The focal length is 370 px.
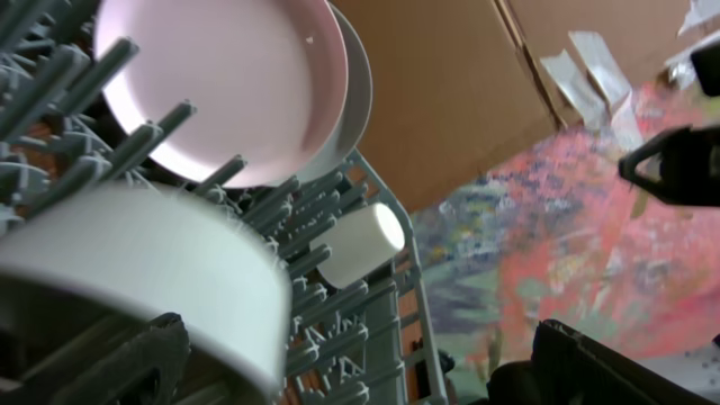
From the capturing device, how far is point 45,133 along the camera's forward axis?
0.815ft

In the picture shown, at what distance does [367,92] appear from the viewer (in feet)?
1.193

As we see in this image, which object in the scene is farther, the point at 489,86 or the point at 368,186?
the point at 489,86

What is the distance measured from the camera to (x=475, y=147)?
88.2 cm

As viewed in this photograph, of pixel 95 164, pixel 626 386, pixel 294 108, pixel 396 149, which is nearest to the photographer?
pixel 626 386

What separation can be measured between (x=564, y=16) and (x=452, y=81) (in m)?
0.248

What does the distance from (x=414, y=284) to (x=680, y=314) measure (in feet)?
3.865

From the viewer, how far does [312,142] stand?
1.044 feet

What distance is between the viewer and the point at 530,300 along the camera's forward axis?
1.127 metres

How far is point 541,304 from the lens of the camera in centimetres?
113.1

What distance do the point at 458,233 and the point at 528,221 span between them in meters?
0.189

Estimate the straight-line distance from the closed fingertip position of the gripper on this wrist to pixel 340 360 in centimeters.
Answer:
31.4

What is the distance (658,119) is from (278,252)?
3.123ft

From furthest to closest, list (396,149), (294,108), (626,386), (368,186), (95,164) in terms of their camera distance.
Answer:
(396,149)
(368,186)
(294,108)
(95,164)
(626,386)

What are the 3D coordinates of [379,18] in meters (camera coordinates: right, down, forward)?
(0.038, -0.377, 0.743)

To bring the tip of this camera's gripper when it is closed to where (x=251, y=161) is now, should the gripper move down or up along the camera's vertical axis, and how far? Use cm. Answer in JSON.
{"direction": "up", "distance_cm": 7.1}

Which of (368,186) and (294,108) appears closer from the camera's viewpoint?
(294,108)

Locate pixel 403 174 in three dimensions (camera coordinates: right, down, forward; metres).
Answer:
(0.106, -0.072, 0.920)

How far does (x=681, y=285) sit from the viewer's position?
3.564ft

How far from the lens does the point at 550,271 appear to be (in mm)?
1071

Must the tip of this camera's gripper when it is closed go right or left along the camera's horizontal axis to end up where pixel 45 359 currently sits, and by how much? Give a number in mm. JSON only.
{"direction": "left", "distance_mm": 151}

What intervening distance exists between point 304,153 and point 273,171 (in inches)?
1.21

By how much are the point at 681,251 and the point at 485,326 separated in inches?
23.30

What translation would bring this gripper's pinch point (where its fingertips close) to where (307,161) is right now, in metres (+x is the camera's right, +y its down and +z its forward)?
(-0.045, -0.070, 0.221)

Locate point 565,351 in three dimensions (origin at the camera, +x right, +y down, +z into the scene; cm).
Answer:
(4.6, 3.3, 8.2)

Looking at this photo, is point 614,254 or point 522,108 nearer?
point 522,108

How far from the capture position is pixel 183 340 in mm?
95
